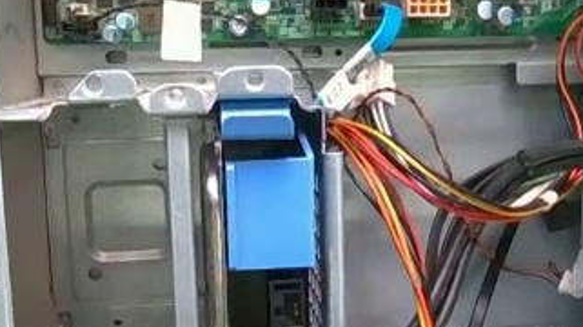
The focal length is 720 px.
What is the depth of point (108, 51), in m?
0.306
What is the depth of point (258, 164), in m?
0.172
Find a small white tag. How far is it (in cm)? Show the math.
Location: (178, 15)
Edge pixels: (180, 0), (180, 60)
Size in the image = 60 − 0 = 60 px
Real size ≈ 2.2 cm
Distance from the camera = focal length × real size / size in the image = 720 × 2.2 / 60 = 26.4 cm
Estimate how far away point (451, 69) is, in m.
0.335
